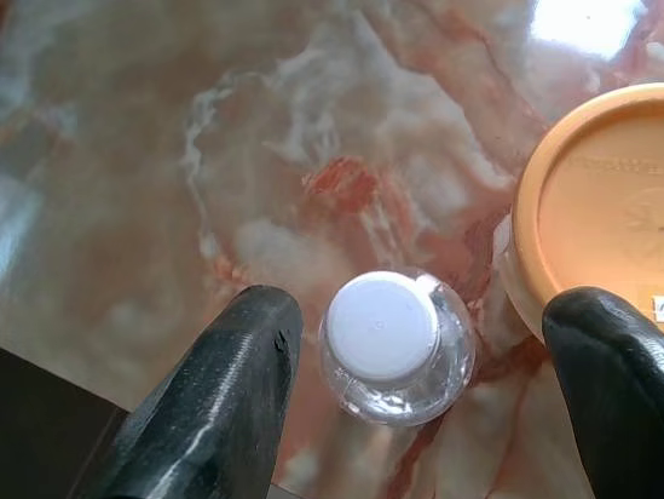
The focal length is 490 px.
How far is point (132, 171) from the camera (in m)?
0.29
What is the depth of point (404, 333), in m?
0.11
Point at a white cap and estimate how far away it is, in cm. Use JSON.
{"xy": [382, 320], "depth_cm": 11.5}
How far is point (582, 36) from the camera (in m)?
0.28
